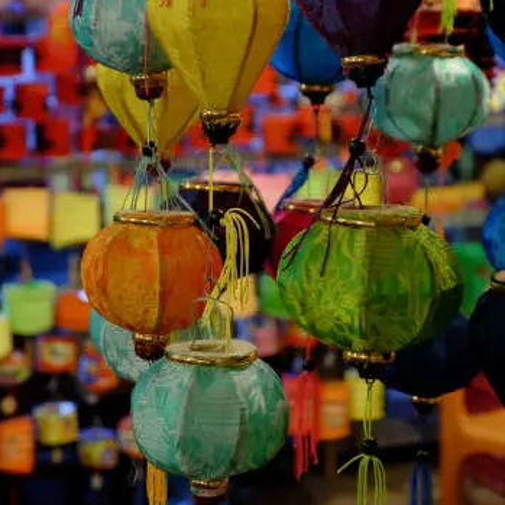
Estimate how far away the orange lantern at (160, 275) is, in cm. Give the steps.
Endpoints: (96, 312), (194, 214)
Physical size ≈ 9.1 cm
Size in pixels = √((194 − 96)² + (312 − 214)²) = 139 px
Focal length ≈ 1170 px
Distance from the camera = focal length × physical size / size in pixels = 1170 × 9.1 / 139 = 76.6 cm
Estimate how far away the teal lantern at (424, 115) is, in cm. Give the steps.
Endpoints: (462, 48), (381, 132)
Physical size ≈ 9.5 cm
Size in pixels = √((462 − 381)² + (132 − 48)²) = 117 px
Distance from the camera = focal length × physical size / size in pixels = 1170 × 9.5 / 117 = 95.0 cm
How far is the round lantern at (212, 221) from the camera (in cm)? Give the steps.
Endpoints: (198, 180), (258, 274)
Physical size ≈ 8.2 cm
Size in pixels = √((258 − 198)² + (274 − 180)²) = 112 px
Distance from the camera = focal length × physical size / size in pixels = 1170 × 8.2 / 112 = 85.7 cm
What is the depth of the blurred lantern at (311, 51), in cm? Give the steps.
Endpoints: (289, 11), (343, 79)
Physical size ≈ 6.7 cm
Size in pixels = √((343 − 289)² + (79 − 11)²) = 87 px
Distance from the camera = focal length × physical size / size in pixels = 1170 × 6.7 / 87 = 90.1 cm
